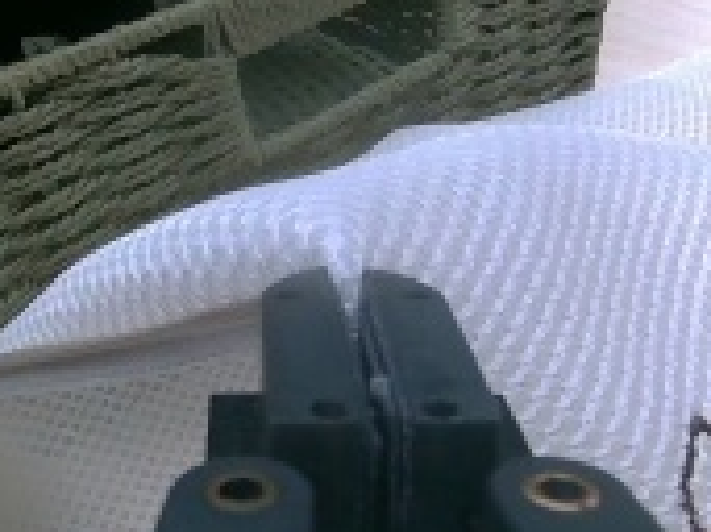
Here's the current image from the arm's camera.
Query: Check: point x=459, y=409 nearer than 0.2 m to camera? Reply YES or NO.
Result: YES
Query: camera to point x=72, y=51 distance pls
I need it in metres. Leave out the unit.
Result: 0.218
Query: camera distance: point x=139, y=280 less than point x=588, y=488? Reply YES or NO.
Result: NO
